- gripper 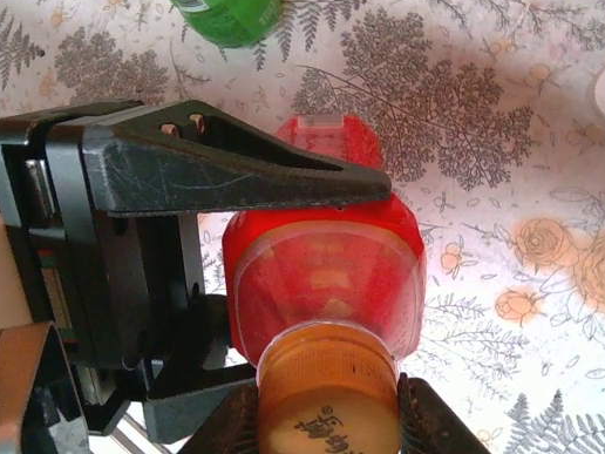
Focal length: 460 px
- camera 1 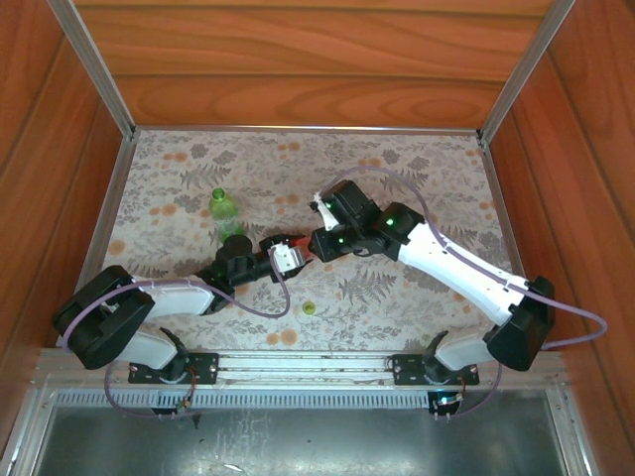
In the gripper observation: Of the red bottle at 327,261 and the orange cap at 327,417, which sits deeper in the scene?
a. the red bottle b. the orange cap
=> a. the red bottle
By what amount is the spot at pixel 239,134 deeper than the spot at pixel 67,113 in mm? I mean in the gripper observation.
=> 25 mm
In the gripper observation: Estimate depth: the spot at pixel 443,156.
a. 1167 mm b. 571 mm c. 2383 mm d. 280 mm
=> d. 280 mm
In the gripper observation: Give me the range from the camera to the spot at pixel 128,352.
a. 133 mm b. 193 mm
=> a. 133 mm
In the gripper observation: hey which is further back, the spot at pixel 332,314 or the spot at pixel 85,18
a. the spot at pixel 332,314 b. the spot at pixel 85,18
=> b. the spot at pixel 85,18
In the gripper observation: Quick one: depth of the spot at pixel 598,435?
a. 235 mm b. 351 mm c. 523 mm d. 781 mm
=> a. 235 mm
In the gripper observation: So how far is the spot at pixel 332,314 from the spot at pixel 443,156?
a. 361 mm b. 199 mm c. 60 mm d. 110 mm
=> b. 199 mm
